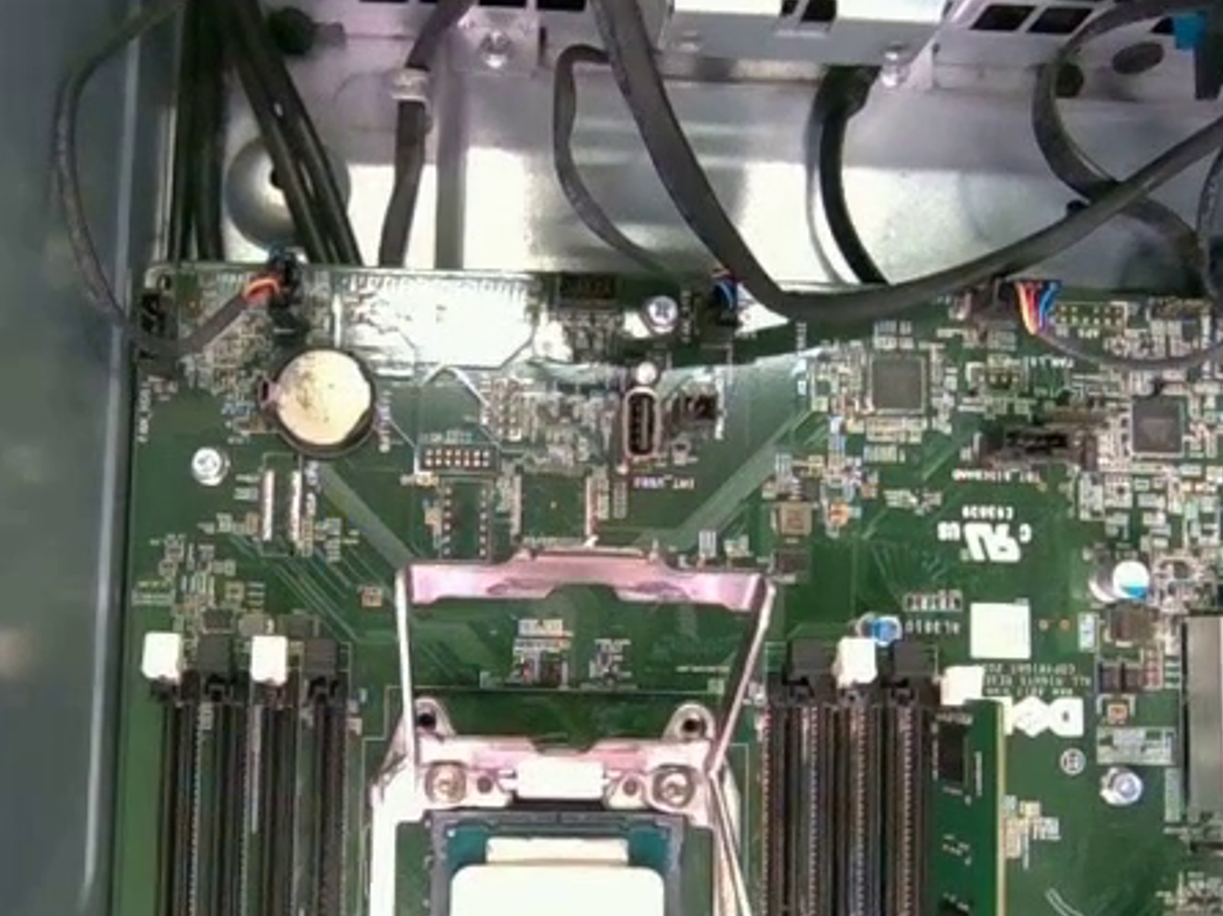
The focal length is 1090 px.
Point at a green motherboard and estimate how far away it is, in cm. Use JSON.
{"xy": [708, 659], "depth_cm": 22.9}
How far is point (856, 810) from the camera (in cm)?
22.4
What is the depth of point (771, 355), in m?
0.234
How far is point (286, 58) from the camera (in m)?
0.254
